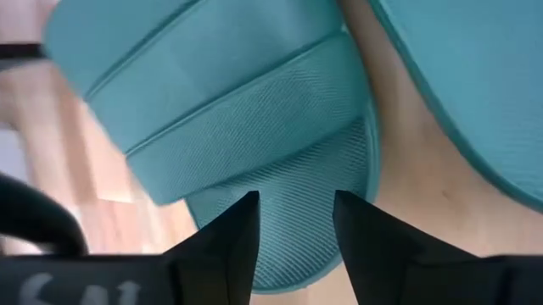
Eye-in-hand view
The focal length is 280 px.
### Find the left/right offset of the teal slide at (254,127) relative to the tips of the gripper. (in cm)
left: 1.8

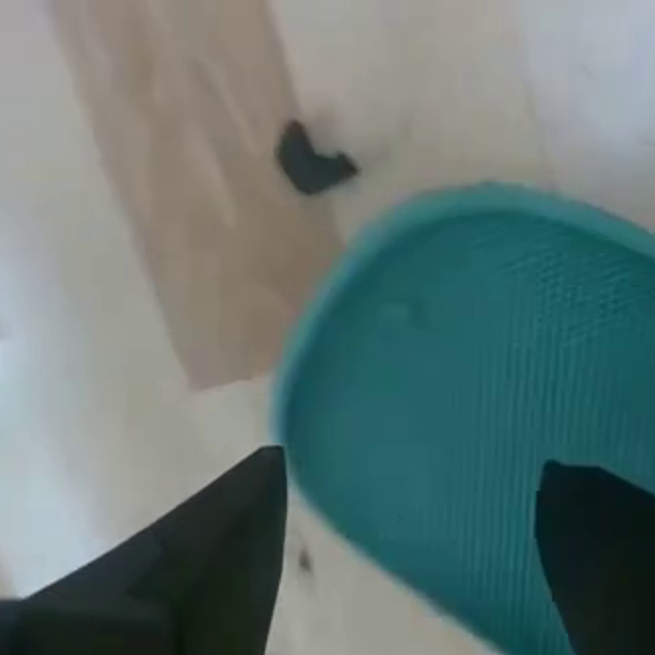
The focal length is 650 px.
### Find the left/right offset of the small dark scrap at (313,163) relative to the tips of the gripper. (in cm)
left: 1.7

